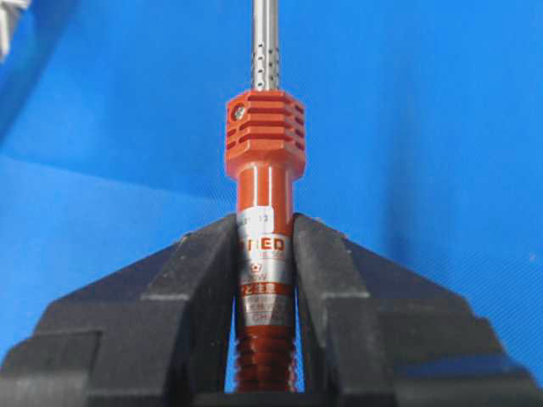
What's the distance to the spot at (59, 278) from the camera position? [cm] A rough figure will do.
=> Around 24 centimeters.
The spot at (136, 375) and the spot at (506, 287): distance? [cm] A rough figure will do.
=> Around 17 centimeters.
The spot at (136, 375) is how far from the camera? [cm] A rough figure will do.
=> Around 7 centimeters.
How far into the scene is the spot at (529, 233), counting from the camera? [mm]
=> Around 209 millimeters.
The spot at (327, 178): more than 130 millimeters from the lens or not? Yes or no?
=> Yes.
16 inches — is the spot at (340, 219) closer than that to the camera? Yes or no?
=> Yes.
